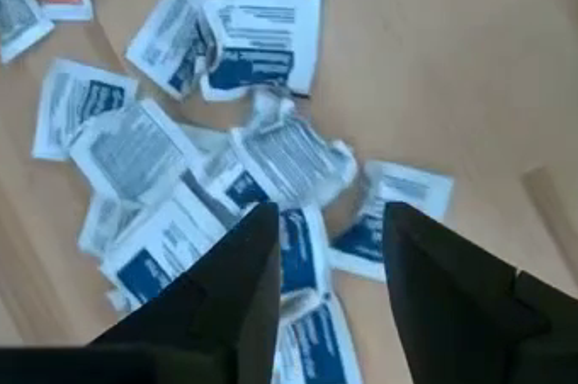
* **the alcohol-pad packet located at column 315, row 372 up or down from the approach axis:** Down.
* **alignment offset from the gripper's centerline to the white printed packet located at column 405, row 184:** Right 3.7 cm / down 4.2 cm.
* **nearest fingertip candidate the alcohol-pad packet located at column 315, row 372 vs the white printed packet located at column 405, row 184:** The white printed packet.
